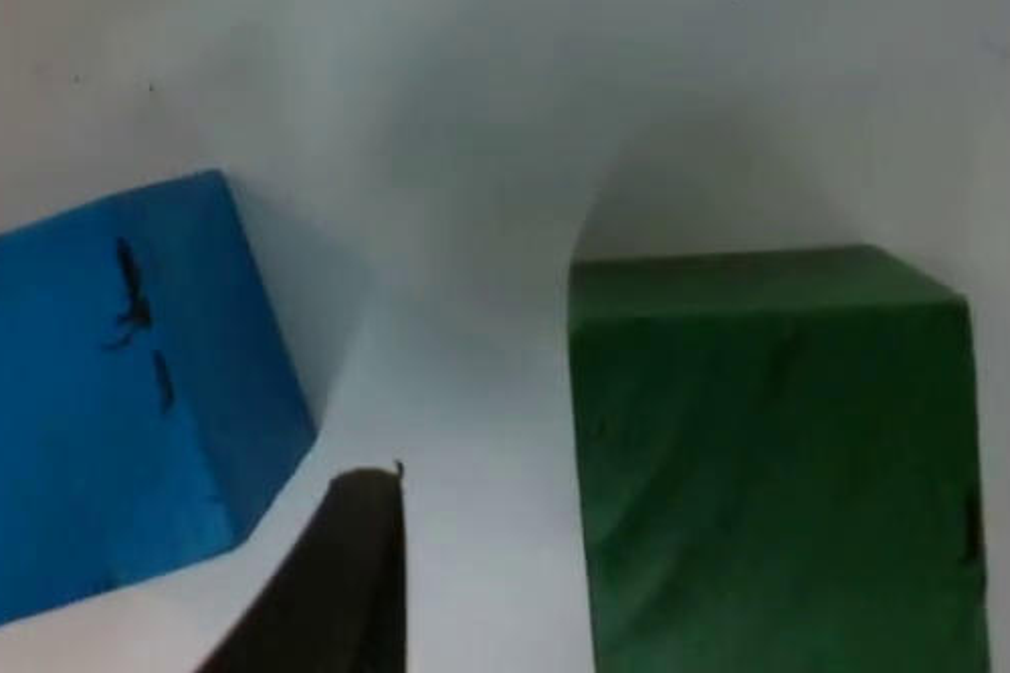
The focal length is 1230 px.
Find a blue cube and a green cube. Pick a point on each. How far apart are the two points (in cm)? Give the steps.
Blue cube: at (55, 401), depth ≈ 16.6 cm
Green cube: at (770, 461), depth ≈ 15.6 cm
Offset across the image ≈ 9.4 cm
Depth offset = 16.6 − 15.6 = 1.0 cm
Distance = √(offset across the image² + depth offset²) = √(9.4² + 1.0²) = 9.5 cm
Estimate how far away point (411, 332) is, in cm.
21.1
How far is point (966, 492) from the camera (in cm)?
15.3
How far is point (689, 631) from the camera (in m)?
0.159
